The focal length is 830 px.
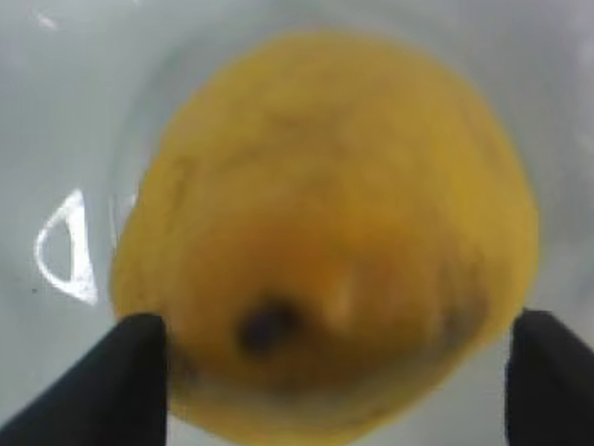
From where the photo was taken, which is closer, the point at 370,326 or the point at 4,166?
the point at 370,326

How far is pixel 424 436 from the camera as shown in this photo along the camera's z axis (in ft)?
0.593

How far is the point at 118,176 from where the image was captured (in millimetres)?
176

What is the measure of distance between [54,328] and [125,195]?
31 mm

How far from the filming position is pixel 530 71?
175 mm

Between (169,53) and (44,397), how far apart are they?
9.6cm

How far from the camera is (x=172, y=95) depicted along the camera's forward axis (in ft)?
0.572

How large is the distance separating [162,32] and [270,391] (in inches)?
3.70

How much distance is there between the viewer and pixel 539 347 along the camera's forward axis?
0.106m

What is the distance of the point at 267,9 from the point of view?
6.85 inches

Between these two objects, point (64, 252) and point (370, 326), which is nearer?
point (370, 326)

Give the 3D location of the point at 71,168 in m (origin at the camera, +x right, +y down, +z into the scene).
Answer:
(-0.047, -0.012, 0.176)

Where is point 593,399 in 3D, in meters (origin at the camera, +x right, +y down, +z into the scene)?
(0.033, 0.019, 0.093)

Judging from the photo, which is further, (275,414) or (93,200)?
(93,200)

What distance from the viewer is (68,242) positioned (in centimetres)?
17.7

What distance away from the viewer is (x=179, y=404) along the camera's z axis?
0.120 metres

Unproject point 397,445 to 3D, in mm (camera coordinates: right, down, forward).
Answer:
(21, 47, 181)

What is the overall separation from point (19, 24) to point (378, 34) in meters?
0.074

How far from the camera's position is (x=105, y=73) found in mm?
175
